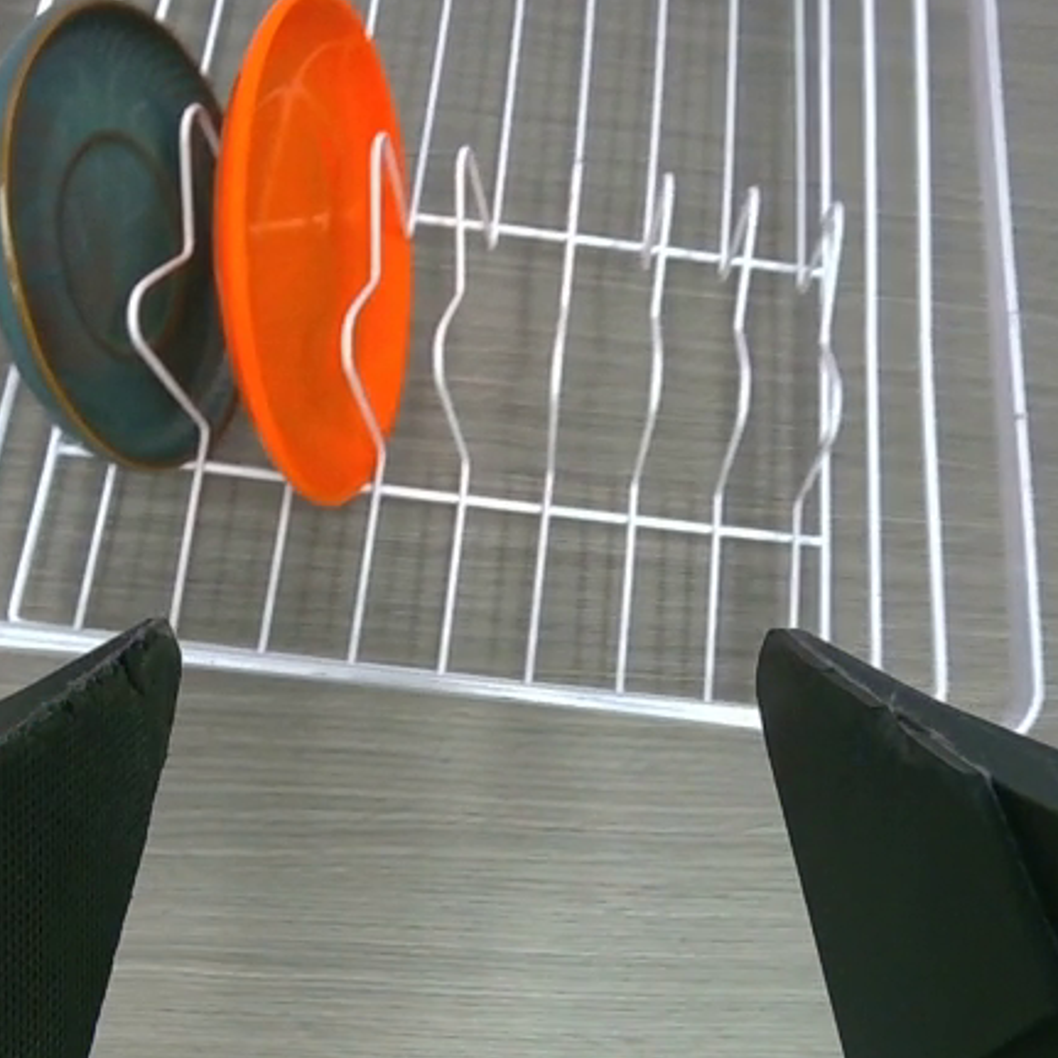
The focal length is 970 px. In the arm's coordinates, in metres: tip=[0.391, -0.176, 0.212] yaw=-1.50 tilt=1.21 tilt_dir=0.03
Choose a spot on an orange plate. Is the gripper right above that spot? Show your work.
Orange plate: at (310, 111)
Spot straight below the gripper: (421, 767)
Offset right in the image ≈ -0.043 m
Offset up in the image ≈ 0.177 m
Image right, in the arm's axes = (cos(yaw), sin(yaw)) = (cos(-1.50), sin(-1.50)) = (0.071, -0.997)
Image up, in the arm's axes = (-sin(yaw), cos(yaw)) = (0.997, 0.071)
Move = offset right · image right + offset up · image up = -0.043 · (0.071, -0.997) + 0.177 · (0.997, 0.071) = (0.173, 0.055) m
Target = tip + move = (0.391, -0.176) + (0.173, 0.055) = (0.564, -0.121) m
Length of the move = √(0.173² + 0.055²) = 0.182 m
Lined up (within 0.02 m)? 0.182 ≥ 0.02, so no
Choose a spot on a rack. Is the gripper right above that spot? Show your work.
Rack: at (565, 568)
Spot straight below the gripper: (421, 767)
Offset right in the image ≈ 0.051 m
Offset up in the image ≈ 0.072 m
Image right, in the arm's axes = (cos(yaw), sin(yaw)) = (cos(-1.50), sin(-1.50)) = (0.071, -0.997)
Image up, in the arm's axes = (-sin(yaw), cos(yaw)) = (0.997, 0.071)
Move = offset right · image right + offset up · image up = 0.051 · (0.071, -0.997) + 0.072 · (0.997, 0.071) = (0.075, -0.046) m
Target = tip + move = (0.391, -0.176) + (0.075, -0.046) = (0.466, -0.222) m
Length of the move = √(0.075² + (-0.046)²) = 0.088 m
Lined up (within 0.02 m)? 0.088 ≥ 0.02, so no
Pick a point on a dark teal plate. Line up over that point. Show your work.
Dark teal plate: at (92, 89)
Spot straight below the gripper: (421, 767)
Offset right in the image ≈ -0.103 m
Offset up in the image ≈ 0.177 m
Image right, in the arm's axes = (cos(yaw), sin(yaw)) = (cos(-1.50), sin(-1.50)) = (0.071, -0.997)
Image up, in the arm's axes = (-sin(yaw), cos(yaw)) = (0.997, 0.071)
Move = offset right · image right + offset up · image up = -0.103 · (0.071, -0.997) + 0.177 · (0.997, 0.071) = (0.169, 0.115) m
Target = tip + move = (0.391, -0.176) + (0.169, 0.115) = (0.560, -0.061) m
Length of the move = √(0.169² + 0.115²) = 0.204 m
Lined up already (within 0.02 m)? 0.204 ≥ 0.02, so no
